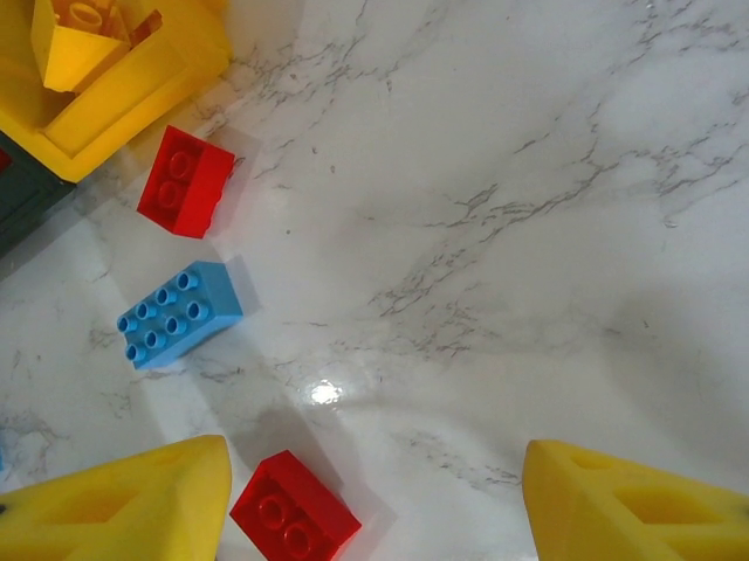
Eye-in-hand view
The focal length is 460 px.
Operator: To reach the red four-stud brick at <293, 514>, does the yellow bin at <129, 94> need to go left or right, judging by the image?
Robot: right
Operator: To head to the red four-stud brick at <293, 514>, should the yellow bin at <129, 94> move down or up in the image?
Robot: down
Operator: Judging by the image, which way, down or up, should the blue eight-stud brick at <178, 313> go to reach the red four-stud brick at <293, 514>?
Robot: down
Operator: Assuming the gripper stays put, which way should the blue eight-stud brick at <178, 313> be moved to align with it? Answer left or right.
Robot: right
